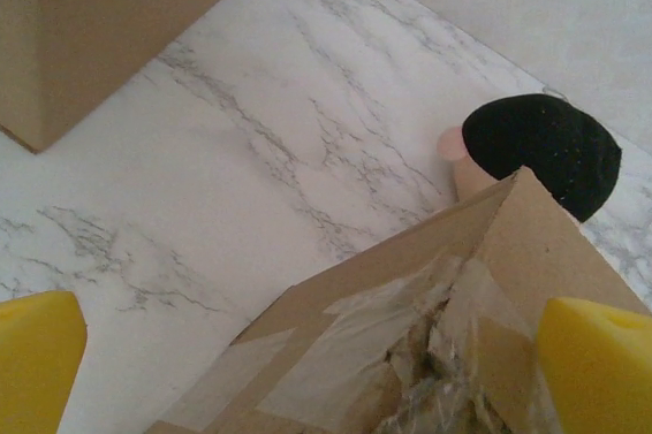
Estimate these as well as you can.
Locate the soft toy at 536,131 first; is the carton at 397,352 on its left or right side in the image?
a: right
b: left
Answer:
b
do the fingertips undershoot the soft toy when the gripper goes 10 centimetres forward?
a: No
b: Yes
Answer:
b
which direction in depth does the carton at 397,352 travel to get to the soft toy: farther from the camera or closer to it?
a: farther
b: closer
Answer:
a
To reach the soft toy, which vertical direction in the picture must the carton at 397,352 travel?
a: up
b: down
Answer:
a
